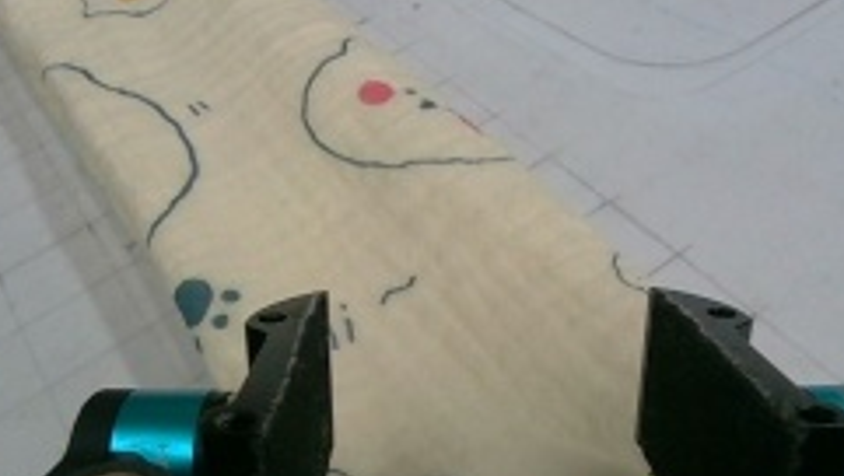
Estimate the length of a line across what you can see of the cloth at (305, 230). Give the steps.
Actual span ≈ 6.8 cm
Edge pixels: (179, 311), (472, 124)
Apparent span = √((472 − 179)² + (311 − 124)²) = 348 px
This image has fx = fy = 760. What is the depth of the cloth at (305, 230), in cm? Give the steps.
Depth = focal length × actual span ÷ apparent span = 760 × 6.8 ÷ 348 = 14.9 cm
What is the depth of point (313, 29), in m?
0.177
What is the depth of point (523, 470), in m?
0.107
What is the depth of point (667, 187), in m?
0.163
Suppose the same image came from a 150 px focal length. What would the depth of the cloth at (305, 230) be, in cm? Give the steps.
Depth = focal length × actual span ÷ apparent span = 150 × 6.8 ÷ 348 = 2.9 cm
